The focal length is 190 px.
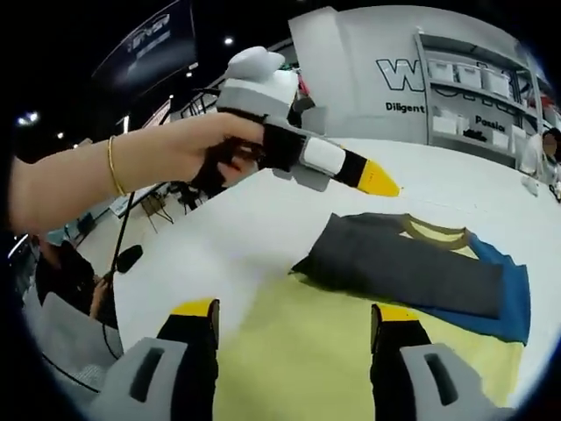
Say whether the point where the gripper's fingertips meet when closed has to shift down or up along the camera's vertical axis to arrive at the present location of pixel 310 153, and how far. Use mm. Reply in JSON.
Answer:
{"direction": "up", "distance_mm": 105}

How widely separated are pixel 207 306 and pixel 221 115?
14.1 cm

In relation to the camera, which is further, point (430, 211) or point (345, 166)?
point (430, 211)

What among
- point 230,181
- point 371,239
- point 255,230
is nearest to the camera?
point 230,181

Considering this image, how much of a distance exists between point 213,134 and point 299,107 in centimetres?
254.0

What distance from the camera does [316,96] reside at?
210.7 cm

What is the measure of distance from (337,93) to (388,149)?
6.340ft

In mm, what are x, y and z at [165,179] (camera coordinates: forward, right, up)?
(131, -108, 35)

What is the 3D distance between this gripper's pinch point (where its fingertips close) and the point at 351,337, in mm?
83

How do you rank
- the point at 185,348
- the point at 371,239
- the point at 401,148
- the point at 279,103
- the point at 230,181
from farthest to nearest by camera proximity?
the point at 401,148
the point at 371,239
the point at 230,181
the point at 279,103
the point at 185,348

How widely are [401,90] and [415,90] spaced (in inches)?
7.72

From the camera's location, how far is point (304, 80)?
203.1 cm

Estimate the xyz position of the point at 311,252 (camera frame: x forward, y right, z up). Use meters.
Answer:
(0.264, 0.031, -0.047)

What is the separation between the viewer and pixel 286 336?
0.544 feet

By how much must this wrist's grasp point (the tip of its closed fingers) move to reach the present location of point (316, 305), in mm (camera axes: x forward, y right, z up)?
(64, 18, -42)

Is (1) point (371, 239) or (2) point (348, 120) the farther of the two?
(2) point (348, 120)

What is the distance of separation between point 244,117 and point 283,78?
0.053m

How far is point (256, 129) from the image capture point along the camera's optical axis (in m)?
0.142

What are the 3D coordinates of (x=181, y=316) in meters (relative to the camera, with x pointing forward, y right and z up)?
(0.076, -0.057, -0.051)

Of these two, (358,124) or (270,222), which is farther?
(358,124)

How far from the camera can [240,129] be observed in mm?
137

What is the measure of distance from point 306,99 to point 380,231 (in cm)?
248.4

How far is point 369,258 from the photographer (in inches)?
9.03

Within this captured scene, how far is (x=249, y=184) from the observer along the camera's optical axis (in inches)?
22.37

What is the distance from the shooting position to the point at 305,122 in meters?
2.057

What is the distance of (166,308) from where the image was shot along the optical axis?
0.701 feet

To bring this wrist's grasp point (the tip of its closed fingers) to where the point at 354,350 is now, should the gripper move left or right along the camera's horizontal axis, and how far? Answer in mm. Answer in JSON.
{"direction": "right", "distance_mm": 51}
